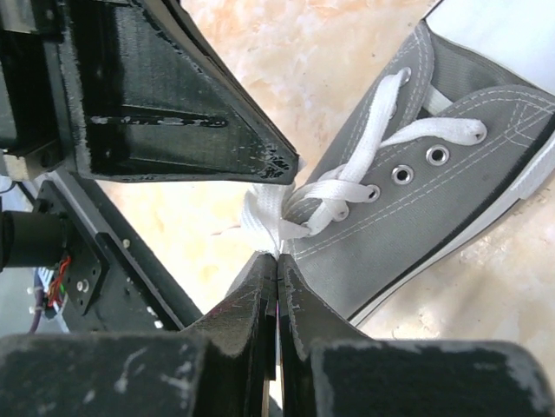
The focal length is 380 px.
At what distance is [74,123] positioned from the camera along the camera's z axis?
0.440 feet

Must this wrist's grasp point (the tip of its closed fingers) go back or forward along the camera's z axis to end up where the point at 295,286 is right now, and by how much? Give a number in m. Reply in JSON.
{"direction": "back", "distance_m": 0.043}

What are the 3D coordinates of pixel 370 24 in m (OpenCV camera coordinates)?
(0.059, -0.115, 0.234)

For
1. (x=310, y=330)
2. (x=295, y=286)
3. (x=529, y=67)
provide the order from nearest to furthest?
1. (x=310, y=330)
2. (x=295, y=286)
3. (x=529, y=67)

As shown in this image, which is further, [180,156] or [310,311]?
[180,156]

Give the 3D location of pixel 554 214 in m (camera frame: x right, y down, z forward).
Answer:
(0.127, 0.003, 0.166)

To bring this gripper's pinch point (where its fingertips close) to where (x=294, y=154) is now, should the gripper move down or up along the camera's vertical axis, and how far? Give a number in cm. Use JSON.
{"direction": "up", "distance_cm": 4.3}

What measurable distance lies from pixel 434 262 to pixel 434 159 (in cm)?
5.5

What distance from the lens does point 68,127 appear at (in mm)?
135

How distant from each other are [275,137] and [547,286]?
0.14 meters

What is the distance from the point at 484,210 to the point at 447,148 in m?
0.03

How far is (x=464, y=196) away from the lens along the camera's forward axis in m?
0.16

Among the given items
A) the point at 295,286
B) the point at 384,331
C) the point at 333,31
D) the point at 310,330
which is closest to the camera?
the point at 310,330

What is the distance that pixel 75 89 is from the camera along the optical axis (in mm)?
128

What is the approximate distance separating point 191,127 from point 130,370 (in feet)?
0.41

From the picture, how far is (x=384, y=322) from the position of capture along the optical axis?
21.1cm

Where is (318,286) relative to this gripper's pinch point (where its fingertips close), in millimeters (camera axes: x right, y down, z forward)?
(21, 18, 39)

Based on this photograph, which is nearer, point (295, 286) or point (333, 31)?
point (295, 286)

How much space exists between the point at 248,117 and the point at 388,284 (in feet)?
0.35

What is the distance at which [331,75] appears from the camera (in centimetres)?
24.8

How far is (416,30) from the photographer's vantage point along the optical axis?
0.17 metres

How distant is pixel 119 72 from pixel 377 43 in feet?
0.53

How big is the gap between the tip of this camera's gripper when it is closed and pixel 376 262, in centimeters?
5.6

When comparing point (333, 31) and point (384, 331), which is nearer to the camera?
point (384, 331)

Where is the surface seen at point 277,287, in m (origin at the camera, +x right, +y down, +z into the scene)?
(0.000, 0.023, 0.108)

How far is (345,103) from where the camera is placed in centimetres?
24.0

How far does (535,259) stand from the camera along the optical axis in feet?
0.56
